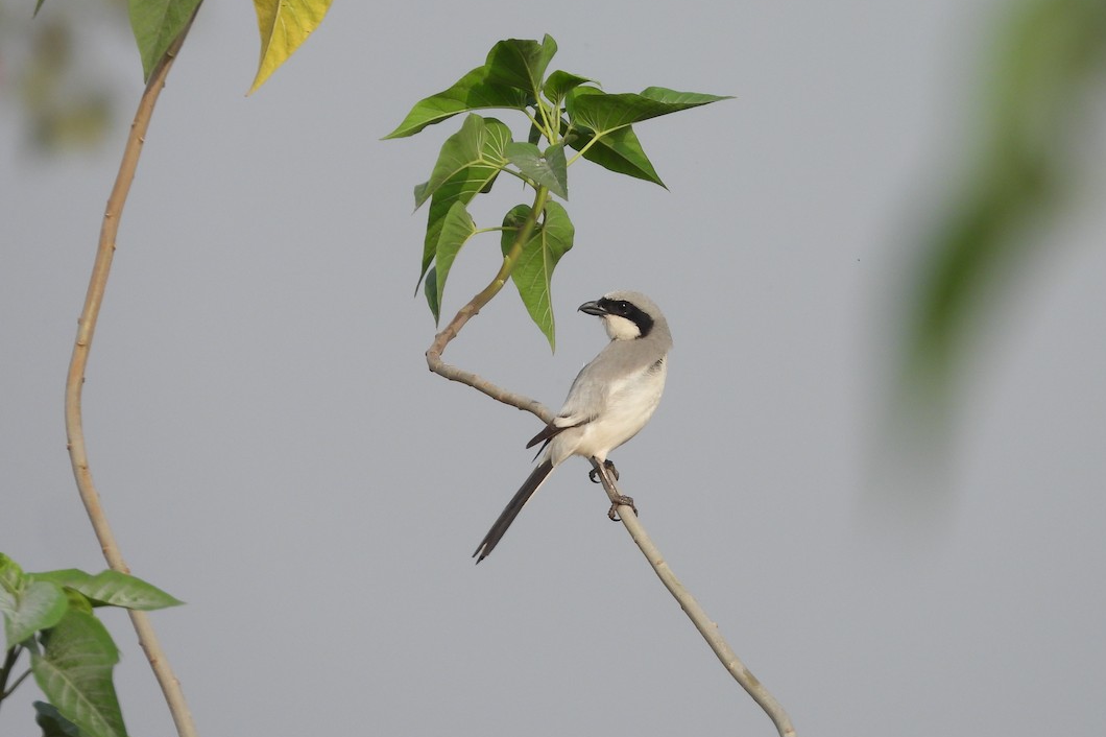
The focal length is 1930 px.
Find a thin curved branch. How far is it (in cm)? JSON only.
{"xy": [77, 440], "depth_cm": 128.0}
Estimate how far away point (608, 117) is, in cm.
163.6
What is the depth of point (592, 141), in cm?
166.7
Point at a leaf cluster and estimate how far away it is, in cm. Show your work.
Location: (527, 160)
Edge pixels: (425, 288), (593, 80)
Size in the image = sqrt((593 - 425)^2 + (288 - 80)^2) = 267 px
Actual size: about 23.0 cm
Distance = focal length * actual size / size in the image = 1930 * 23.0 / 267 = 166.3 cm
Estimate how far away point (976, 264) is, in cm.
68.5
